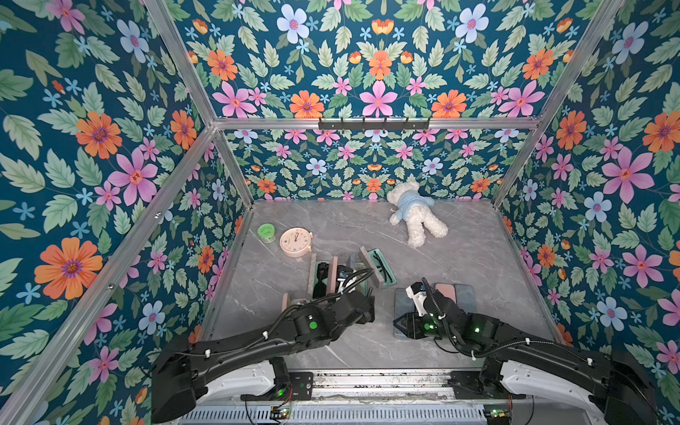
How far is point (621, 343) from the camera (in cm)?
68.5
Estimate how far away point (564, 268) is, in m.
0.883
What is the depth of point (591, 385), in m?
0.441
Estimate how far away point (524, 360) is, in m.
0.519
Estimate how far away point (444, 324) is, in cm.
60.5
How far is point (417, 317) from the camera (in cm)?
69.3
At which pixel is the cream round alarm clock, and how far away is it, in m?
(295, 242), 1.047 m
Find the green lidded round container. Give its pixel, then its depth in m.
(266, 232), 1.051 m
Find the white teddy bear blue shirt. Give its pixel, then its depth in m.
(410, 204), 1.082 m
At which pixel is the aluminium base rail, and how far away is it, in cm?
(352, 387), 76.3 cm
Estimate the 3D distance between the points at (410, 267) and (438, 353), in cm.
31.5
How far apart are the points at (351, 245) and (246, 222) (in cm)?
51.8
